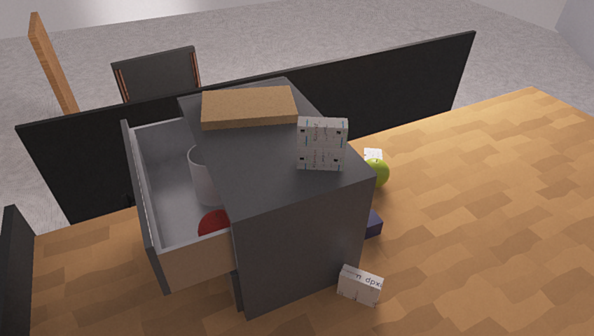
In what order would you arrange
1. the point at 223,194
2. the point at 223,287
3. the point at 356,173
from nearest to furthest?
the point at 223,194
the point at 356,173
the point at 223,287

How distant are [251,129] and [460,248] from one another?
1.849ft

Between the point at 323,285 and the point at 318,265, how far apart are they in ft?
0.271

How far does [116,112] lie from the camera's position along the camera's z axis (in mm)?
1148

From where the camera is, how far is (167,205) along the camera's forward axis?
75.7 centimetres

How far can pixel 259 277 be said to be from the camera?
2.161 feet

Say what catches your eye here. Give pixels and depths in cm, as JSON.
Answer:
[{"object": "box", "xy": [321, 143], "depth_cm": 59.8}]

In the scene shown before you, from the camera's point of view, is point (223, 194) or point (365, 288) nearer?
point (223, 194)

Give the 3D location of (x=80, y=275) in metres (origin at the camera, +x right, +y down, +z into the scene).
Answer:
(-0.472, 0.234, 0.808)

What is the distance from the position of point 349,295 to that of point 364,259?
0.356 feet

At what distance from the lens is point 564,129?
49.48 inches

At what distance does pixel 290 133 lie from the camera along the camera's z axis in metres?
0.718

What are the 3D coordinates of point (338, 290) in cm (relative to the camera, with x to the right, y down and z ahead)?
(8.7, 25.6, 77.4)

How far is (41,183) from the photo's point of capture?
237.9cm

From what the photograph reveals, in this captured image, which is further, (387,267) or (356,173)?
(387,267)

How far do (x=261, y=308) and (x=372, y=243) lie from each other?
308mm

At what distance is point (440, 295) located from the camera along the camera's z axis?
2.567ft

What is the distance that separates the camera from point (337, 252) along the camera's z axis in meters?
0.723
